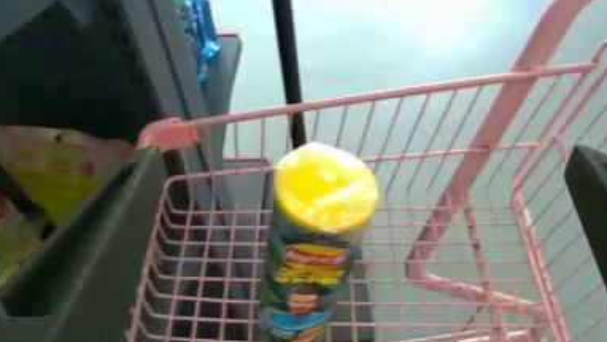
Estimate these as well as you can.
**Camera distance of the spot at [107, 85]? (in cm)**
46.7

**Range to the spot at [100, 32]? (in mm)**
426

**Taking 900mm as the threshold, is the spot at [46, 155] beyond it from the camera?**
No.

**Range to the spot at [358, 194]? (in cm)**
30.3

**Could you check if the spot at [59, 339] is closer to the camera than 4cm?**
No.

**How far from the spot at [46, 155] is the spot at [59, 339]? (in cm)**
45.2

